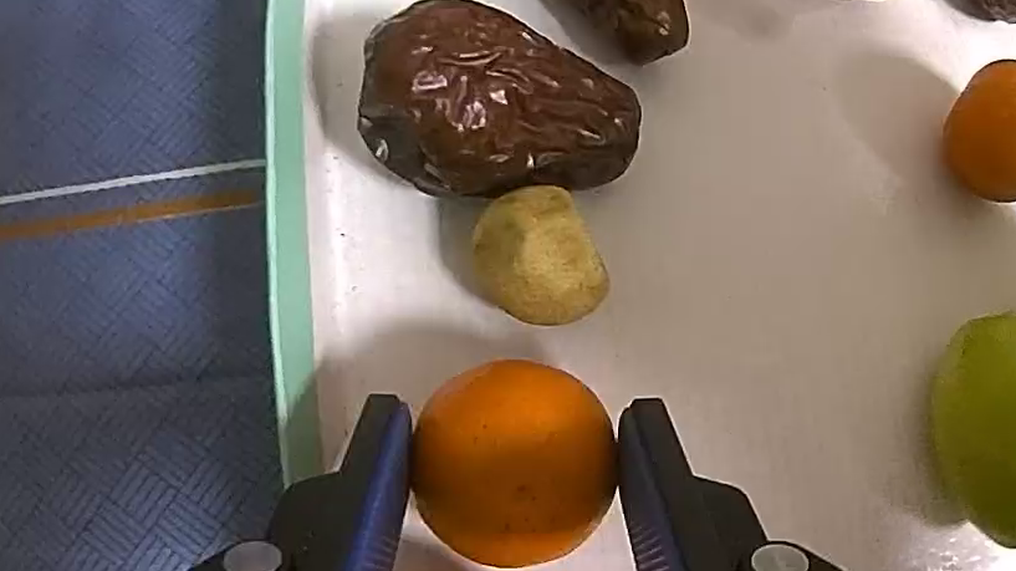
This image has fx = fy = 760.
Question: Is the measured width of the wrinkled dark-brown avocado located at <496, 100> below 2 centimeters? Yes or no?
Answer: no

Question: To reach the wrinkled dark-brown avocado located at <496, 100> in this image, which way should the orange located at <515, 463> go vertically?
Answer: up

